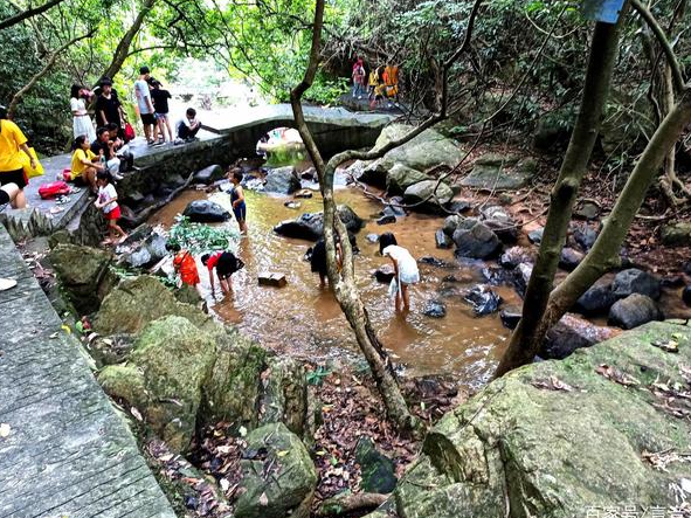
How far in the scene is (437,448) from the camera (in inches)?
123

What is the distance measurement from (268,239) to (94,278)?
203 inches

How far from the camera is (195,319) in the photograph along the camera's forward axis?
17.5 ft

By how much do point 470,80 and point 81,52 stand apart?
11500 millimetres

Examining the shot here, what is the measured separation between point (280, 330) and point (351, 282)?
8.68ft

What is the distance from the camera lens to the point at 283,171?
1397 centimetres

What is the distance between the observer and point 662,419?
301 centimetres

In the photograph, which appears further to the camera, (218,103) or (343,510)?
(218,103)

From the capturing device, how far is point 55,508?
2.13 m

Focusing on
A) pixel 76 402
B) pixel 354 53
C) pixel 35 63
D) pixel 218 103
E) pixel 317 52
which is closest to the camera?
pixel 76 402

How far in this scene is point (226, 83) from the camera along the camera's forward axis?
34.4 meters

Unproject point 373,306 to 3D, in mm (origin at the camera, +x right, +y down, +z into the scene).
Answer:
(449, 768, 7514)

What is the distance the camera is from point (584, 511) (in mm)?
2357

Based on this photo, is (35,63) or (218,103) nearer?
(35,63)

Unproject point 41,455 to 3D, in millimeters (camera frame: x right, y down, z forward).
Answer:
(-1547, 999, 2375)

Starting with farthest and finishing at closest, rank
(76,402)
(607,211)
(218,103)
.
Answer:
(218,103) → (607,211) → (76,402)

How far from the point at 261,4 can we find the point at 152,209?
20.4 ft

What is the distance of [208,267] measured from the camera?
7.78m

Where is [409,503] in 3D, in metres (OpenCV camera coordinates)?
(0.39, 1.50, 2.89)

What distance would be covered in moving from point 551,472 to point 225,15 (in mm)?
10007

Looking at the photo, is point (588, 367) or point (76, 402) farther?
point (588, 367)

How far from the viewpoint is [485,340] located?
21.8 feet

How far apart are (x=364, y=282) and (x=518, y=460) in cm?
573
